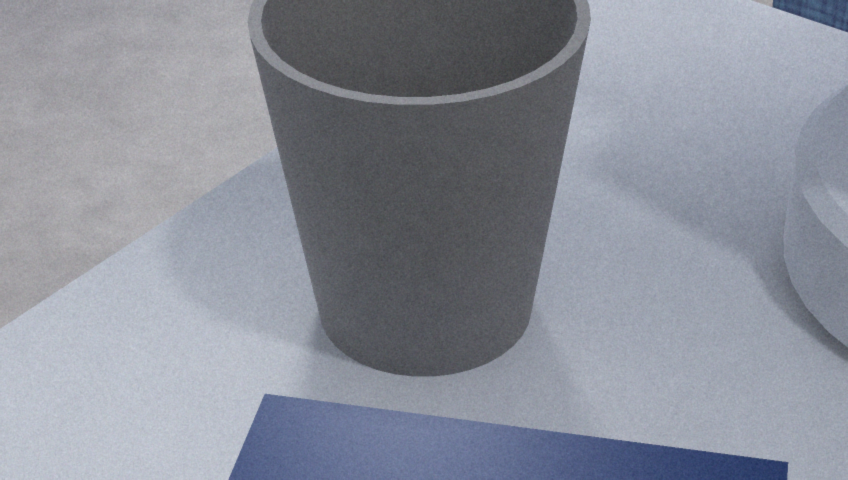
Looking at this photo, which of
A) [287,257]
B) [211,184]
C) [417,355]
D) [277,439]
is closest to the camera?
[277,439]

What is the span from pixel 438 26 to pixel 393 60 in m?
0.014

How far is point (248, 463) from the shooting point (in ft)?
1.068

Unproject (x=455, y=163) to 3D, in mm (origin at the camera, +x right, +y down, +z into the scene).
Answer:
(7, -16, 367)

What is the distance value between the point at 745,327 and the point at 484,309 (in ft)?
0.231

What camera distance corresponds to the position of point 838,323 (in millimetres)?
415

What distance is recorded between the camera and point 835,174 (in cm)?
41.9

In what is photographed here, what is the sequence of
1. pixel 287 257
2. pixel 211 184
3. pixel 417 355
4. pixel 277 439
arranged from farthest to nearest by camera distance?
pixel 211 184 > pixel 287 257 > pixel 417 355 > pixel 277 439

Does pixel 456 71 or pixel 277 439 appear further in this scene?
pixel 456 71

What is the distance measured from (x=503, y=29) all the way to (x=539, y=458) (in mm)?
131

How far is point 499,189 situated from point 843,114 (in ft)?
0.369

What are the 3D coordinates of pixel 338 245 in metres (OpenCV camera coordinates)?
(-0.020, 0.001, 0.392)

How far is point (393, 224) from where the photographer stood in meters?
0.380

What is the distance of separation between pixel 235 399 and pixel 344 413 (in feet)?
0.260

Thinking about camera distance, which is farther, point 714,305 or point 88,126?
point 88,126

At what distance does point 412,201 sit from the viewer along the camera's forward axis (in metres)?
0.374

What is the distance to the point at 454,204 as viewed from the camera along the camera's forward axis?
1.233 ft

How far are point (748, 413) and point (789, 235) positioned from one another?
56 millimetres

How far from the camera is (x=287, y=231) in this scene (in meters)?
0.463

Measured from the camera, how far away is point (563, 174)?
1.583 feet

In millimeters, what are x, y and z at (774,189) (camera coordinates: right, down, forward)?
(97, -14, 475)

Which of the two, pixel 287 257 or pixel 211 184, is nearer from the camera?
pixel 287 257

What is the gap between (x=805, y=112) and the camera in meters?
0.506
